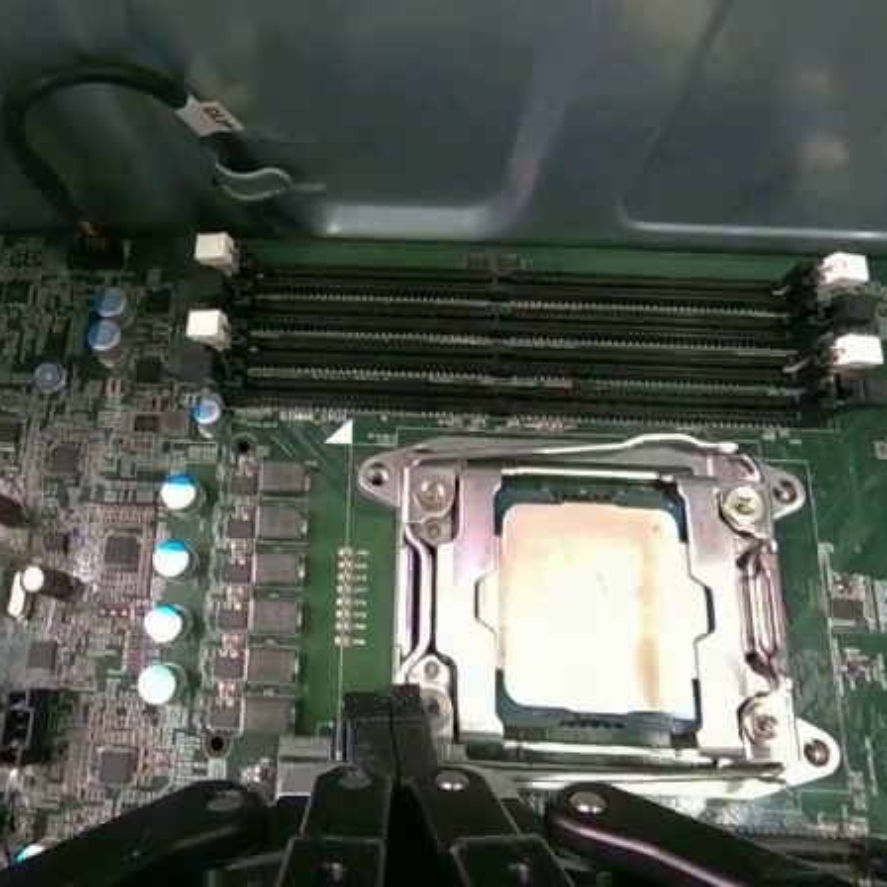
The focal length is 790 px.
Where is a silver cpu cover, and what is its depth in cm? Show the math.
Location: (608, 598)
Edge pixels: (396, 624), (782, 613)
Apparent size = sqrt((782 - 396)^2 + (624 - 613)^2) = 386 px
Actual size: about 8.3 cm
Depth = focal length * actual size / apparent size = 790 * 8.3 / 386 = 17.0 cm
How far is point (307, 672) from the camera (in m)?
0.171
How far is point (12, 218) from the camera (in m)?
0.201
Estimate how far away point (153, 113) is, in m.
0.163
